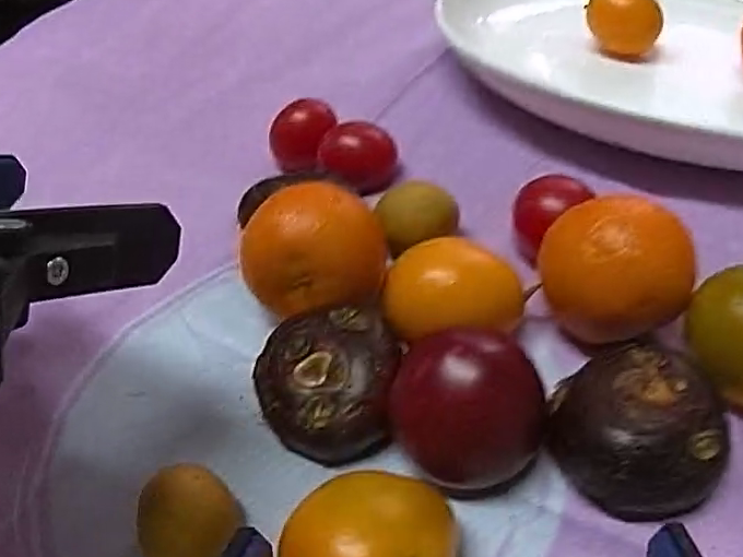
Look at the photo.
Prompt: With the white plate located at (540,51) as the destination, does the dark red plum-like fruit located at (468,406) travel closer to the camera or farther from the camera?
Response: farther

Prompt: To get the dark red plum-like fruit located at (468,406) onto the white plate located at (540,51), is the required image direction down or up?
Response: up

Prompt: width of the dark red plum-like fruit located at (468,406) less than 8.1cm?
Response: yes

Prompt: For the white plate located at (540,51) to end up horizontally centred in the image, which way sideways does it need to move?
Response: left

